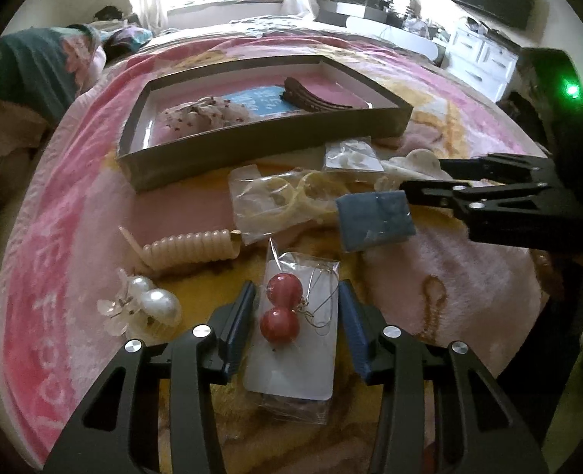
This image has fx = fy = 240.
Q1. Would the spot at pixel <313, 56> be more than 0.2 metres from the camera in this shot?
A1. Yes

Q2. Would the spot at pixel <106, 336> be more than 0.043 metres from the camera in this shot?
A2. Yes

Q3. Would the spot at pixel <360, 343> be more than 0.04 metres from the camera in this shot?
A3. Yes

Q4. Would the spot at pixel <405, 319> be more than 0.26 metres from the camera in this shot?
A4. No

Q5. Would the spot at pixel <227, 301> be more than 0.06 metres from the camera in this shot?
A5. Yes

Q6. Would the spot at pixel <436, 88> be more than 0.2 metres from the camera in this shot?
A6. Yes

